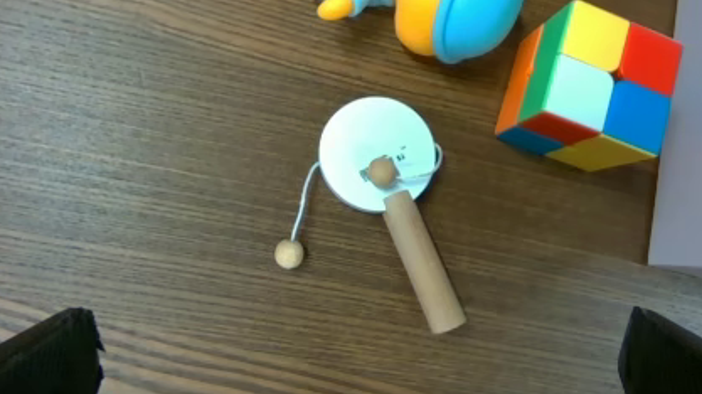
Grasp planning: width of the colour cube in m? 0.065 metres
